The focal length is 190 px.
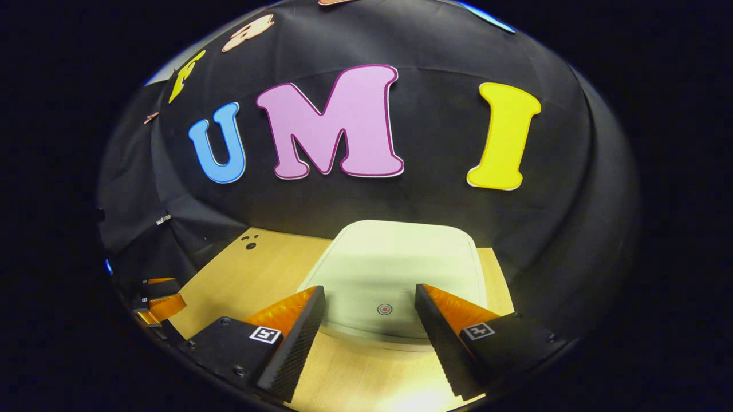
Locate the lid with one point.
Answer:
(395, 269)

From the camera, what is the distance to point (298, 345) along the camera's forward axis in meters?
0.065

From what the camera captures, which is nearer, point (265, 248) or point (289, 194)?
point (289, 194)

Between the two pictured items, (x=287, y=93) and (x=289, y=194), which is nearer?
(x=287, y=93)

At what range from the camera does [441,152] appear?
1.094ft

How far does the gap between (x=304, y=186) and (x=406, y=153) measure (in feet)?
0.931

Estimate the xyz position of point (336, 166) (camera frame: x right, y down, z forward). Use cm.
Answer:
(-6.9, -12.3, 40.9)

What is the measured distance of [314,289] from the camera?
137 mm

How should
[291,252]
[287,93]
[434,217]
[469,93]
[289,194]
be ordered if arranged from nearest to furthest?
[469,93] < [287,93] < [434,217] < [289,194] < [291,252]

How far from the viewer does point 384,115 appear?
309mm

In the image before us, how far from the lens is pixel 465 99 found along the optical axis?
0.243 meters

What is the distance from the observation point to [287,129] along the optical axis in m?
0.360

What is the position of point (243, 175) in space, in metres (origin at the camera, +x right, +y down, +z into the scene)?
(-0.396, -0.138, 0.486)

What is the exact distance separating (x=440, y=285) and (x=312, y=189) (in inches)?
16.36

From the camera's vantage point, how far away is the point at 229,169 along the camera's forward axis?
1.505 feet

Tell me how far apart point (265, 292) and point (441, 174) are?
0.595m

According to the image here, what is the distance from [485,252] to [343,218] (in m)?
0.494

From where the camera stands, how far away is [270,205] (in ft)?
1.913
